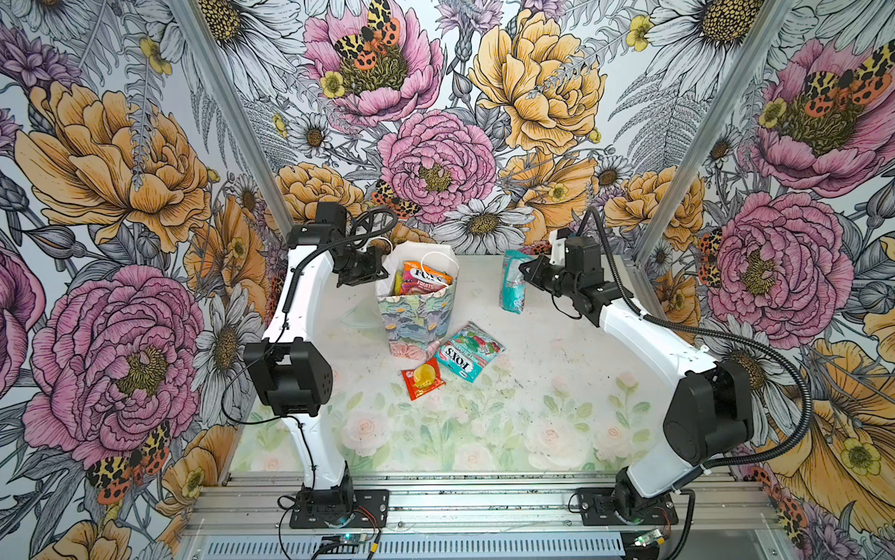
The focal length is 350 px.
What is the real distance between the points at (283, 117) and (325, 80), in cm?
15.5
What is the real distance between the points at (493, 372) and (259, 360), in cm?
61.9
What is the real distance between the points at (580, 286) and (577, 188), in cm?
51.6
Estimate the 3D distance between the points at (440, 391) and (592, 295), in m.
0.482
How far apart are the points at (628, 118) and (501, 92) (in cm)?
33.9
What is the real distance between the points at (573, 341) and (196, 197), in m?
1.004
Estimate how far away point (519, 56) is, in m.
0.815
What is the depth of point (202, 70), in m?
0.783
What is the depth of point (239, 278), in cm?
92.4
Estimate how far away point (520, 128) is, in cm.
93.5
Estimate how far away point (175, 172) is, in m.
0.709
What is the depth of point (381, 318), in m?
0.846
